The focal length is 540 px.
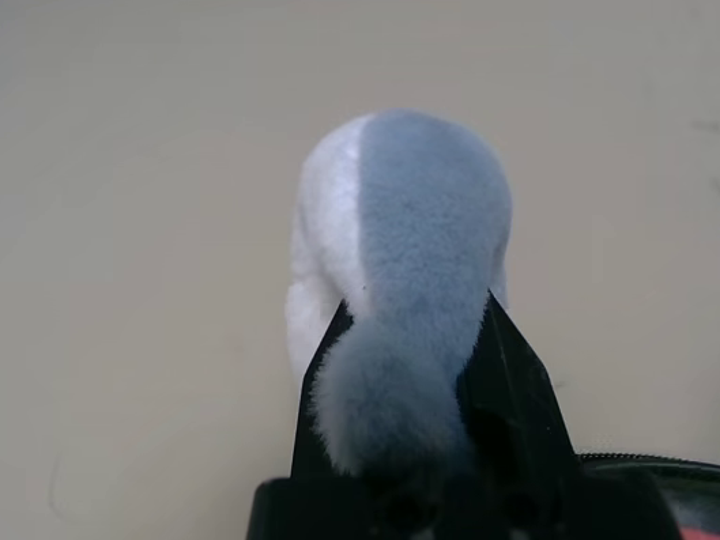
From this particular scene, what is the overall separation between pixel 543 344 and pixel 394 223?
12.3 centimetres

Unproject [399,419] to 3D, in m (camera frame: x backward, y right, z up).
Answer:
(-0.069, 0.005, -0.019)

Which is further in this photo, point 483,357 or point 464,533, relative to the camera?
point 483,357

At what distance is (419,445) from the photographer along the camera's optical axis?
0.225ft

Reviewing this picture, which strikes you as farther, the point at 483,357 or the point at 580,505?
the point at 483,357

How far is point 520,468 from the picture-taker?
6.7 centimetres

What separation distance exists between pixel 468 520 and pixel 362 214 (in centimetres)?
4.8

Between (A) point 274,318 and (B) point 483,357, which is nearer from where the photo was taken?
(B) point 483,357

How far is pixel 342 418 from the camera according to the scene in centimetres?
7.1

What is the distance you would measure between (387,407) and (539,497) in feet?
0.069

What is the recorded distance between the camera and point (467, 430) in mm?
74

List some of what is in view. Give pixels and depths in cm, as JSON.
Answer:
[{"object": "grey fuzzy pouch", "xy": [407, 245], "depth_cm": 8.3}]

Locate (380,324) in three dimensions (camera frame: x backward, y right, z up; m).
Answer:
(-0.078, 0.003, -0.008)

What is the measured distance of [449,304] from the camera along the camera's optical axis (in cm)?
8.2

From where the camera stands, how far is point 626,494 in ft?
0.198

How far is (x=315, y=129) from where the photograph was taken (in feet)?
0.982

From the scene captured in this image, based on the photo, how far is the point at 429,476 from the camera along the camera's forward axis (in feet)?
0.218
